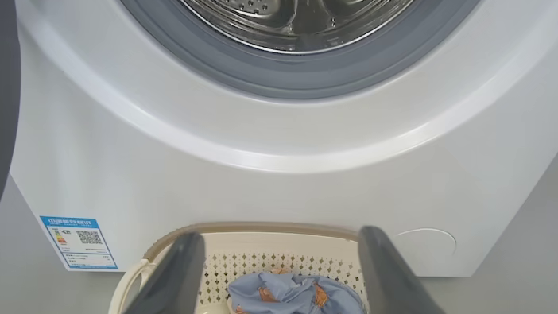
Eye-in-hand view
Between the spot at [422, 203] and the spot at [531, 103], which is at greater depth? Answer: The spot at [422, 203].
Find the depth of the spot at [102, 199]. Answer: Around 42.2 cm.
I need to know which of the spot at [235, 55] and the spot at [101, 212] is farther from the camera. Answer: The spot at [101, 212].
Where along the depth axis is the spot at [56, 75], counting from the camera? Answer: Around 32.8 cm.
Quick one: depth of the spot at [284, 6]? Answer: Around 34.5 cm.
